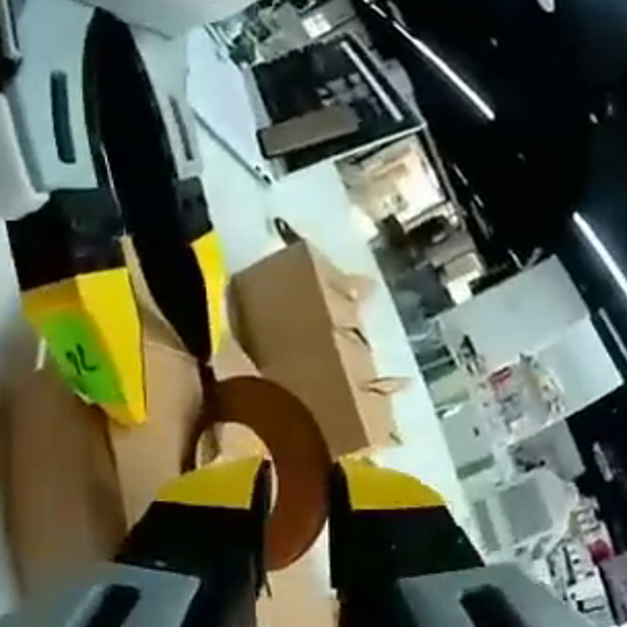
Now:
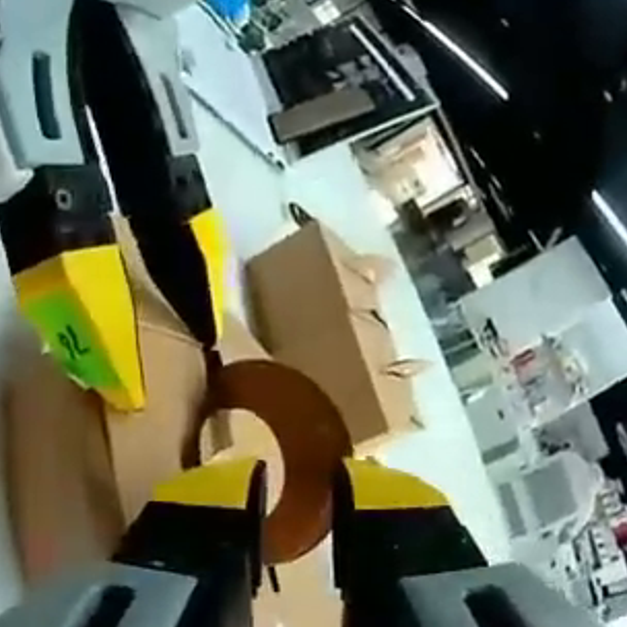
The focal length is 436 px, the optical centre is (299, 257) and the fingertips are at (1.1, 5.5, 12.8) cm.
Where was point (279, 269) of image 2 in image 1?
[265, 285]
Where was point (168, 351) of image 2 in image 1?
[165, 367]
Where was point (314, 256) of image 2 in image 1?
[301, 275]
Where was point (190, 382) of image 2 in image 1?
[187, 397]
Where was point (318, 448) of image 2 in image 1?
[305, 461]
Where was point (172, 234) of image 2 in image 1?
[176, 255]
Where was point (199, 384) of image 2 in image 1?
[194, 399]
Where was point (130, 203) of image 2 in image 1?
[135, 222]
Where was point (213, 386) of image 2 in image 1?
[208, 401]
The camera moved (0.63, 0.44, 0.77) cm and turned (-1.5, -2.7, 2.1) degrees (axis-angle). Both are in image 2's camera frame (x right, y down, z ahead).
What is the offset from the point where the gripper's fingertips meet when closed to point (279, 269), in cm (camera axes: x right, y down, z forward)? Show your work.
Match in image 1: (265, 285)
Lens distortion: small
Corrected for the turn = (265, 285) rotated by (1.5, 2.7, -2.1) degrees = (286, 274)
Parallax in x = 286 − 279 = 7 px, too small to triangulate
Depth by eye ≈ 38.5 cm
Right of the camera = (x − centre x) × depth ÷ focal length = (279 − 299) × 38.5 ÷ 436 = -1.8 cm
Down from the camera = (y − centre y) × depth ÷ focal length = (269 − 257) × 38.5 ÷ 436 = 1.1 cm
From the fingertips = (right, down, depth) − fingertips = (-1.8, 1.1, 38.5) − (1.1, 5.5, 12.8) = (-2.9, -4.4, 25.7) cm
Is that point where the fingertips would close? no
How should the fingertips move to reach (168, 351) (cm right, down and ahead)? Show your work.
Match in image 1: (165, 367)
Lens distortion: small
Corrected for the turn = (165, 367) rotated by (1.5, 2.7, -2.1) degrees = (192, 358)
Parallax in x = 192 − 168 = 24 px
Pixels from centre = 192 − 299 = -107 px
Depth = (focal length × move right − pixels from centre × move ahead) ÷ parallax = (436 × 0.63 − (-107) × 0.77) ÷ 24 = (274.68 − (-82.39)) ÷ 24 = 357.07 ÷ 24 = 14.9 cm
Right of the camera ≈ -4.7 cm
Down from the camera ≈ 3.4 cm
From the fingertips = (right, down, depth) − fingertips = (-4.7, 3.4, 14.9) − (1.1, 5.5, 12.8) = (-5.8, -2.1, 2.1) cm
Is that point where the fingertips would close? no
